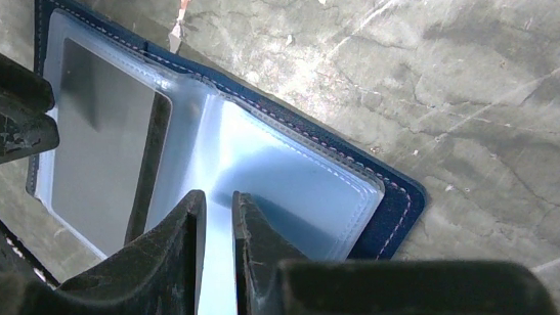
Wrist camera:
### In terms of the image's left and right, which way does the grained navy cover at [401, 206] go to reach the wallet at [172, 131]? Return JSON.
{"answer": "left"}

### The wallet at [172, 131] stays where it is. Does the grained navy cover at [401, 206] need to move up or down in the image to get there? Return JSON.
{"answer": "up"}

